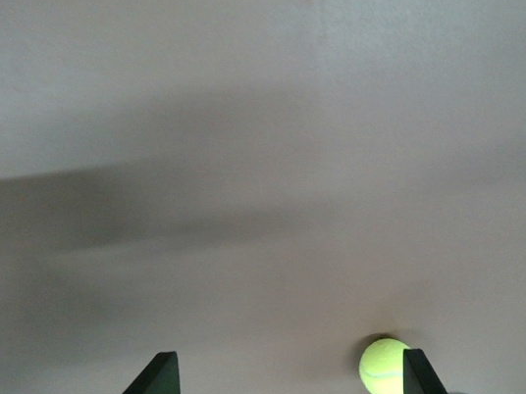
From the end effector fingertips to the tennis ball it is 28.4 cm.
